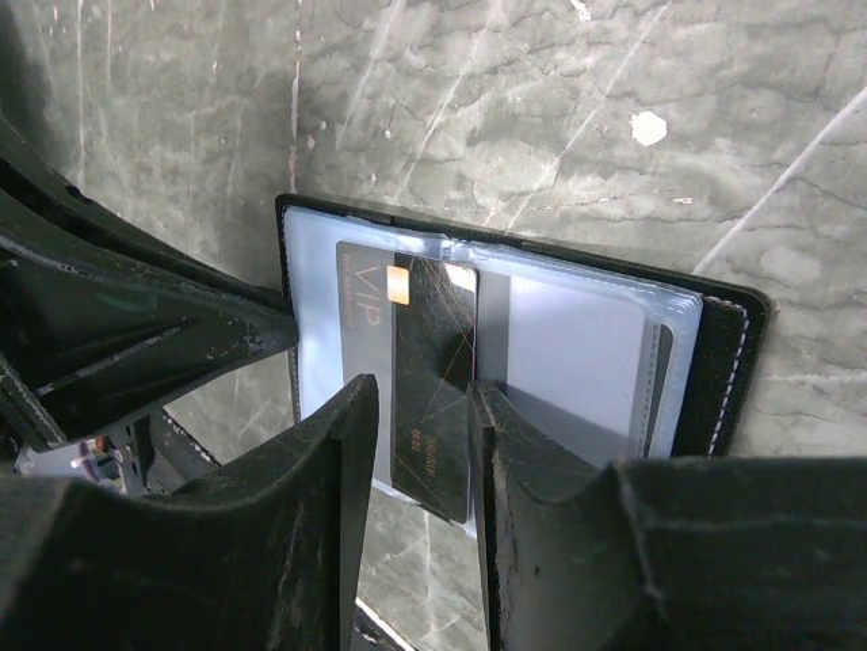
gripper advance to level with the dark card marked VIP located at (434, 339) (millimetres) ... 15
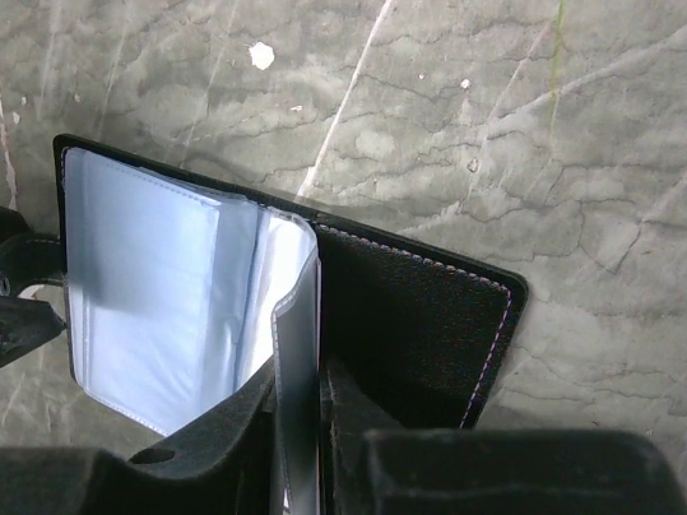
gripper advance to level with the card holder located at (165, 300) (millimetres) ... 21
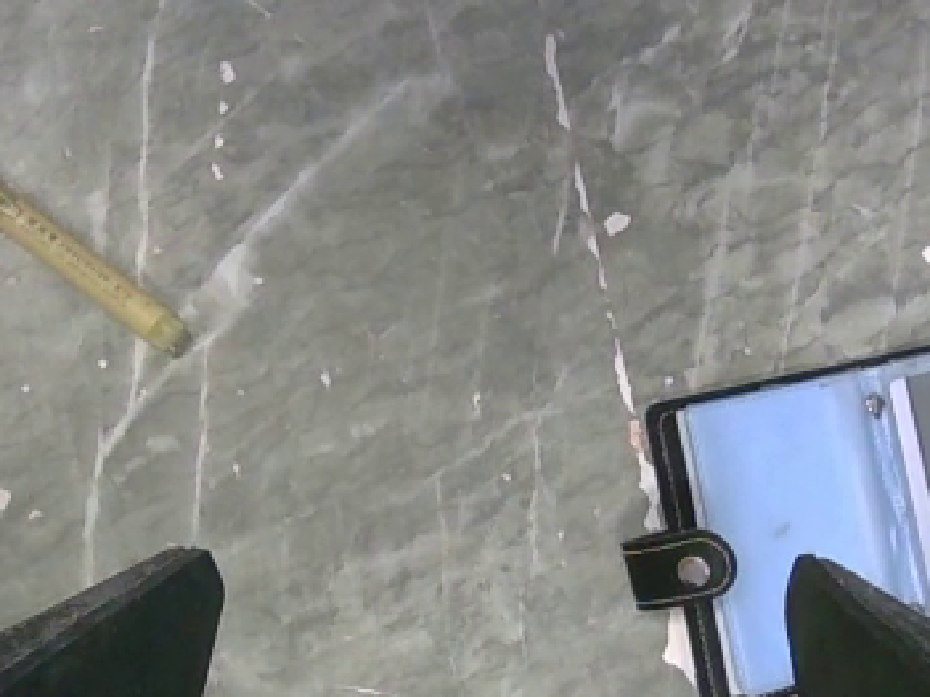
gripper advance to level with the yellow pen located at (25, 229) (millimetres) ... 158
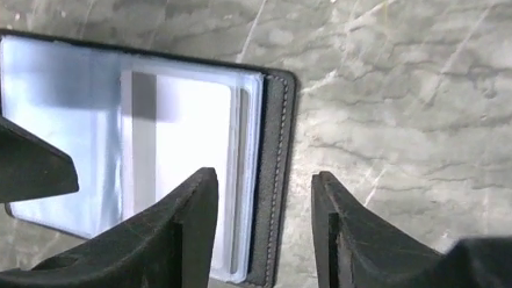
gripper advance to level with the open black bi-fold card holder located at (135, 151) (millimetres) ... 42
